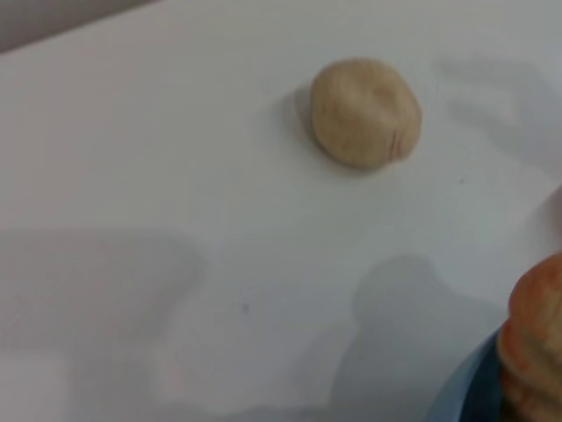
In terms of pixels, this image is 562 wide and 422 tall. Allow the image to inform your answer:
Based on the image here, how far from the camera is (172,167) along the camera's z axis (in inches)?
10.90

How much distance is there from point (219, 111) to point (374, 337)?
0.148 m

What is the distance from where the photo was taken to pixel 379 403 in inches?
9.74

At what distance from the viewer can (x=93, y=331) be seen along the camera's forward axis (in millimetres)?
230

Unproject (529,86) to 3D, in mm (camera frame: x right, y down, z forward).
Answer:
(178, -89, 380)

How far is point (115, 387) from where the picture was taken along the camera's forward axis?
22.2 cm

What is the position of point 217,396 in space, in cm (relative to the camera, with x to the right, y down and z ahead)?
(-2.5, 7.9, 23.1)

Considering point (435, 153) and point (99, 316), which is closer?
point (99, 316)

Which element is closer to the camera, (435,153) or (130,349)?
(130,349)

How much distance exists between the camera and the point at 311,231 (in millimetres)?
280

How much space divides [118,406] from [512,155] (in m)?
0.274

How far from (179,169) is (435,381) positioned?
164 mm

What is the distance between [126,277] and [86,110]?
95 millimetres

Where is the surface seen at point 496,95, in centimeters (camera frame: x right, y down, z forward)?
(15.0, -8.0, 36.7)

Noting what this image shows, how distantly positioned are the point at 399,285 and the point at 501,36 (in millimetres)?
230

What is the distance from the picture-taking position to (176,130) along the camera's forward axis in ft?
0.945

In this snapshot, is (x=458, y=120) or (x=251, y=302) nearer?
(x=251, y=302)

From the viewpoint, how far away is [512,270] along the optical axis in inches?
11.90

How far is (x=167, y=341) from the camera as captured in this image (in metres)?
0.236

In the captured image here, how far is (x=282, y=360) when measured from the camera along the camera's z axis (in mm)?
245

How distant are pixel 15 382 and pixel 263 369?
10.1 cm
